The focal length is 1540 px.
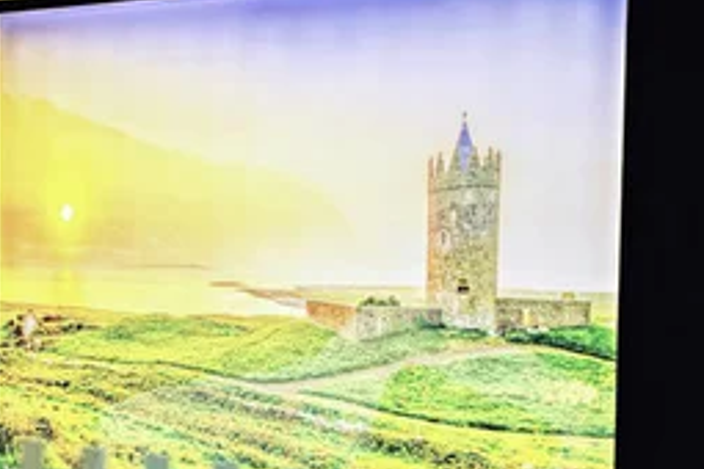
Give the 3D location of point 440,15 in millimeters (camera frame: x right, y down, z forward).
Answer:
(365, -913, 6564)

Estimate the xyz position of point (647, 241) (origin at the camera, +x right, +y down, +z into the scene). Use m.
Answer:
(1.11, 0.03, 5.91)

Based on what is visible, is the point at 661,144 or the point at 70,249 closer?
the point at 661,144

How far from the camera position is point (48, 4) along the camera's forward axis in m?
7.73

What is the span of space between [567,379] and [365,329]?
38.9 inches

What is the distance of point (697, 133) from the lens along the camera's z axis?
5798 mm

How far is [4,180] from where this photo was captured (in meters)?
7.86

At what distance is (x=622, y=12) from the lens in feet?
19.9

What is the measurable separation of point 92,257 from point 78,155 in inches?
20.4

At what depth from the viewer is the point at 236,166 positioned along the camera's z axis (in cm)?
714

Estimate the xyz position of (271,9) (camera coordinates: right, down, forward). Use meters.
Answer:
(-0.37, -1.02, 7.07)

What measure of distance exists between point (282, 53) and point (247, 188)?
0.63 m

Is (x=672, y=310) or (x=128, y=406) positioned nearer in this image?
(x=672, y=310)

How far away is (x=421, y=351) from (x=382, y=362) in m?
0.20

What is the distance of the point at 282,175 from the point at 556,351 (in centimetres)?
159

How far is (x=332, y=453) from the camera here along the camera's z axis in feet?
22.1

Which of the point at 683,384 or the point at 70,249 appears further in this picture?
the point at 70,249

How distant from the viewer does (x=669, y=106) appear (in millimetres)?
5884

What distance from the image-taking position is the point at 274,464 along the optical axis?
22.7 feet

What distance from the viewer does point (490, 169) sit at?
6378 millimetres

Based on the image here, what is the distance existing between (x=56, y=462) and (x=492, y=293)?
8.53 ft
